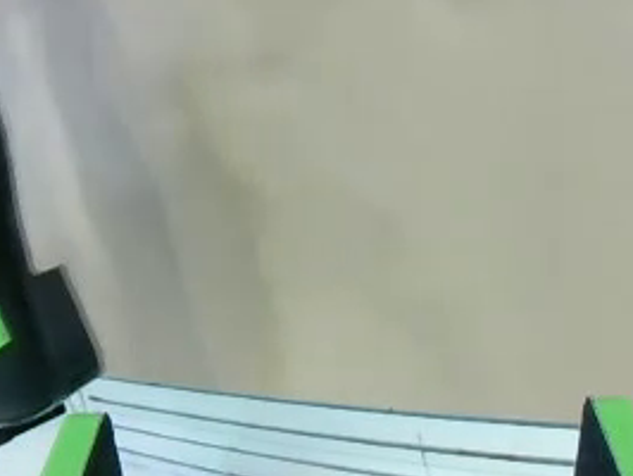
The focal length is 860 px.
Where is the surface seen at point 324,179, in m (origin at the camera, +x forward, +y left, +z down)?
(0.455, -0.004, -0.030)

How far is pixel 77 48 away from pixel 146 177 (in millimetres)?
102

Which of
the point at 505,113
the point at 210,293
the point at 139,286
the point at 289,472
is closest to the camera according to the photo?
the point at 505,113

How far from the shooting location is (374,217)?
442mm

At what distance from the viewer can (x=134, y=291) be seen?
0.598m

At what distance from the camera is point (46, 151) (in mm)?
619

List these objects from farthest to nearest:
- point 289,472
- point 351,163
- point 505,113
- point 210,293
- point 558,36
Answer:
1. point 289,472
2. point 210,293
3. point 351,163
4. point 505,113
5. point 558,36

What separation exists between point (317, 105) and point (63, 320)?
20.6cm

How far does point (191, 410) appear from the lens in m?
0.843

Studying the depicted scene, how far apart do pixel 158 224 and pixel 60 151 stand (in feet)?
0.360

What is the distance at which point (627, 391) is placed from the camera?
377 mm

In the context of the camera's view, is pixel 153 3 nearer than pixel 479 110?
No

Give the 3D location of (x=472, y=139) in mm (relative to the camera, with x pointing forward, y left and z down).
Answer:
(391, -71, -45)

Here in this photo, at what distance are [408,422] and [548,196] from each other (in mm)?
332

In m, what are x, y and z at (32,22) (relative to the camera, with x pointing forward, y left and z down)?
(0.587, 0.205, -0.152)

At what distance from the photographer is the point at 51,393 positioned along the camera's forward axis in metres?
0.497

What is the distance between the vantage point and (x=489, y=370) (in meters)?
0.425

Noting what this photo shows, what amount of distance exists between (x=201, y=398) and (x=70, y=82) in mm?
369

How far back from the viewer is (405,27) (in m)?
0.394

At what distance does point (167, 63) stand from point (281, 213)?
11.6 centimetres

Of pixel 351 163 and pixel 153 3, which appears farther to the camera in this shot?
pixel 153 3

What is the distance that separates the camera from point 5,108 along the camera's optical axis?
642 mm

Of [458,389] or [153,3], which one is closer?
[458,389]
